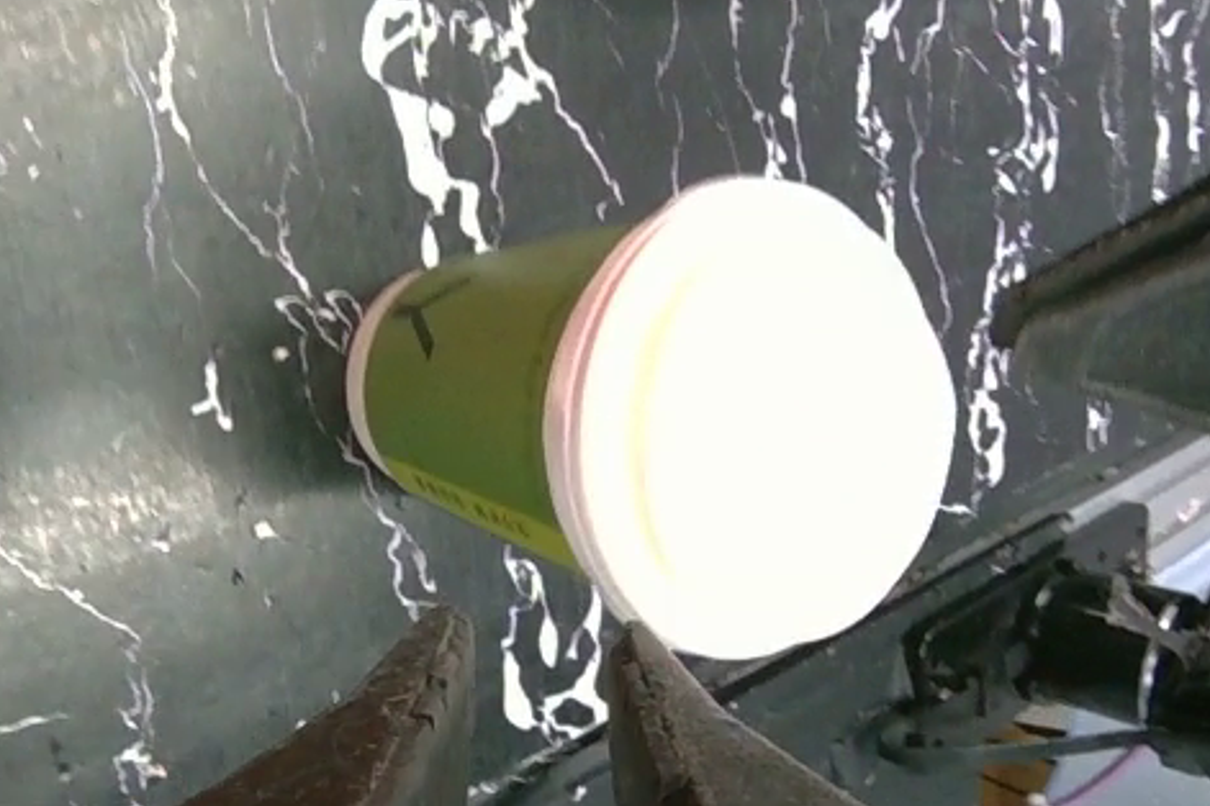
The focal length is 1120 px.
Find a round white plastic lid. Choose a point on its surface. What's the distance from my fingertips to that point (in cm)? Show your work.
Where the fingertips would meet: at (534, 635), depth ≈ 14.9 cm
Round white plastic lid: at (751, 422), depth ≈ 19.3 cm
Ahead = object depth − fingertip depth = 19.3 − 14.9 = 4.4 cm
Right of the fingertips ≈ 3.7 cm
Down from the fingertips ≈ -3.2 cm
Total distance = √(ahead² + right² + down²) = √(4.4² + 3.7² + (-3.2)²) = 6.6 cm
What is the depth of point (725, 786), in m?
0.09
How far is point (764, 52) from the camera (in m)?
0.35
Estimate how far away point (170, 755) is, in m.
0.27
